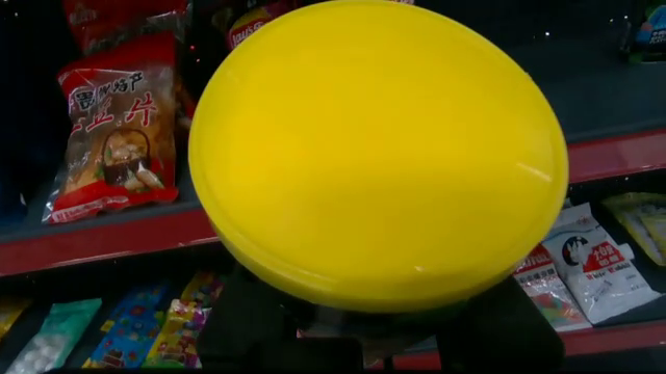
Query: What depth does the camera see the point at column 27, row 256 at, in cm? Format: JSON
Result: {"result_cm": 41.9}
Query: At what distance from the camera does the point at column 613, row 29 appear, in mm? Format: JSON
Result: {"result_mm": 546}
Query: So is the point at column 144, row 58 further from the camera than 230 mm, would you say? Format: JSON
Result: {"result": true}
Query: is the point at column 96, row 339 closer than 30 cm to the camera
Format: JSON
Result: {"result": false}
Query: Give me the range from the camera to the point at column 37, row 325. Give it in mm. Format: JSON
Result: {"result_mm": 828}
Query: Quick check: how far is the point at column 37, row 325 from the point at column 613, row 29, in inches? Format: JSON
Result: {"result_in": 53.0}
